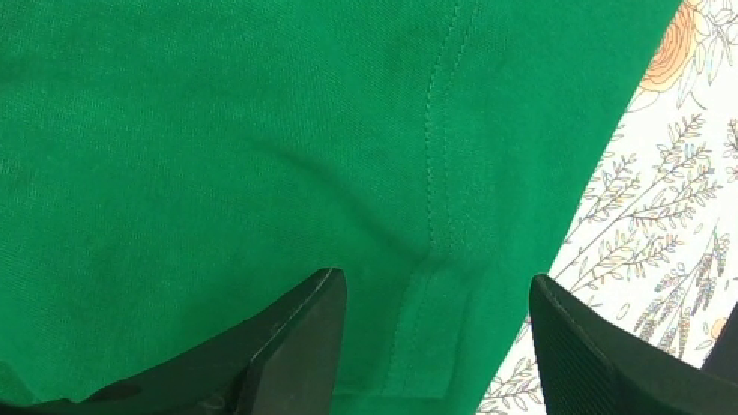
From the fingertips, the distance to the green cloth at (260,66) comes to 6.7 centimeters.
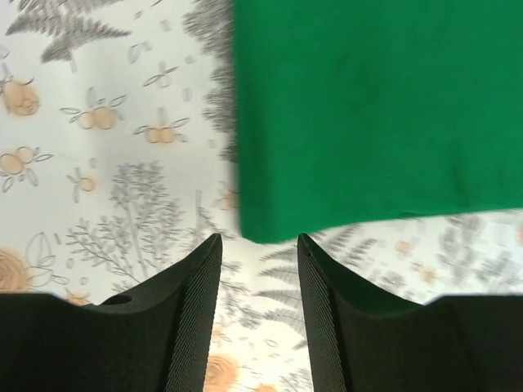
From the fingertips, the distance to the green cloth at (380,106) comes to 12.9 centimeters.
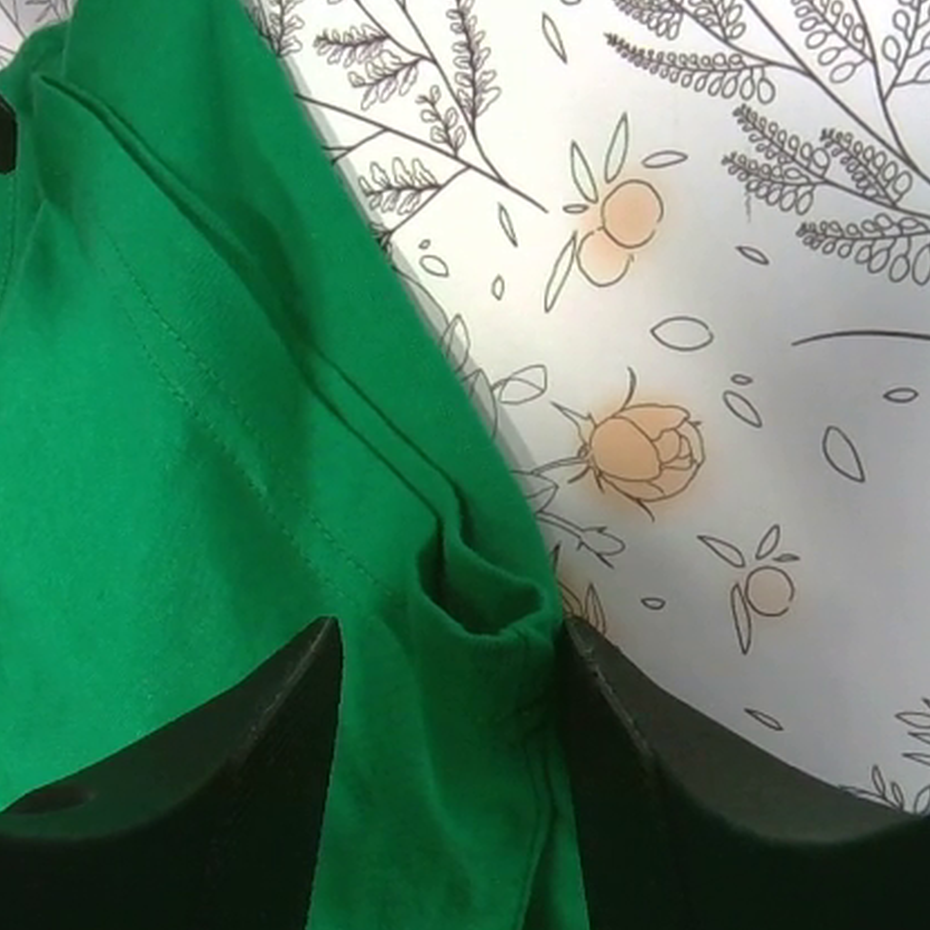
From the fingertips, the distance to the green cloth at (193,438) comes to 5.8 centimeters.
